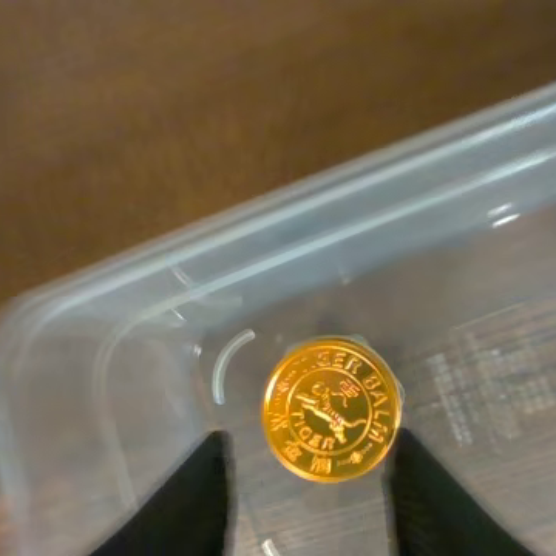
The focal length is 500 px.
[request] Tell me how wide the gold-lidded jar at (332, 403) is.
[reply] 3.7 centimeters
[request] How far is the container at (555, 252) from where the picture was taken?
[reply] 19.5 centimeters
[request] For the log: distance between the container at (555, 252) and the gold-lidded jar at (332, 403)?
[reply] 11.7 centimeters
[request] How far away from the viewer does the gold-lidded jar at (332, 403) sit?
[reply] 13.3 centimeters
